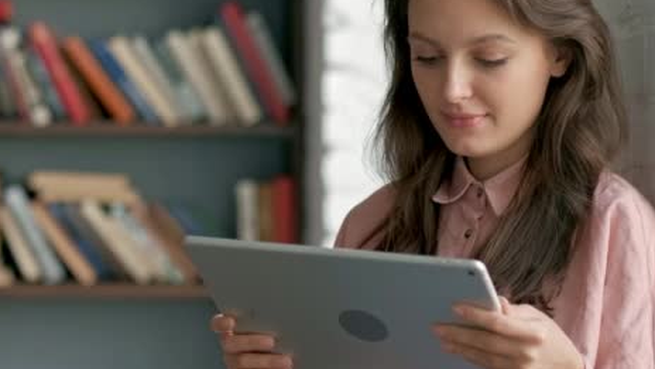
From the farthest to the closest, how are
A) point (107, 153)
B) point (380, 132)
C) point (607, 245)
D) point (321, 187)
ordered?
point (107, 153), point (321, 187), point (380, 132), point (607, 245)

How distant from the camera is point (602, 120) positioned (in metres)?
1.35

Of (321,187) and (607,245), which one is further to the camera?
(321,187)

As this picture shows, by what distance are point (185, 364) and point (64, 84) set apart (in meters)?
0.83

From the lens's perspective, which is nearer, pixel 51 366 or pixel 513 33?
pixel 513 33

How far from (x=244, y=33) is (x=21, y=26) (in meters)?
0.59

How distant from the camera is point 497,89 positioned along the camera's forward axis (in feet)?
4.23

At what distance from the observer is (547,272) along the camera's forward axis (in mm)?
1310

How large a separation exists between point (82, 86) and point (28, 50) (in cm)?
16

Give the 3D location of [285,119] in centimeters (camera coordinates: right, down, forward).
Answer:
(-11, -17, 341)

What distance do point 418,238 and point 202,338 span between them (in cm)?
220

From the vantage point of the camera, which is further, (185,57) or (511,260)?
(185,57)

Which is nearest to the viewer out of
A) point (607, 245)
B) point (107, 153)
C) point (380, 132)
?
point (607, 245)

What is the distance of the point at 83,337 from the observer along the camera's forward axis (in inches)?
141

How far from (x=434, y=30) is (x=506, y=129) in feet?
0.40

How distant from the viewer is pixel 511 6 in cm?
128

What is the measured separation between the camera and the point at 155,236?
3405mm

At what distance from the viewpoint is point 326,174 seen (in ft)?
9.40

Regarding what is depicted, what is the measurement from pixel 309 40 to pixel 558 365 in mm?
2263

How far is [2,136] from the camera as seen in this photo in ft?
11.4

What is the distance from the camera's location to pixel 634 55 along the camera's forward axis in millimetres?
1413

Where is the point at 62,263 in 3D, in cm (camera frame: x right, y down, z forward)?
(-67, 20, 338)

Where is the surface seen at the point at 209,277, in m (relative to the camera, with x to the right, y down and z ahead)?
(-0.11, 0.09, 1.27)
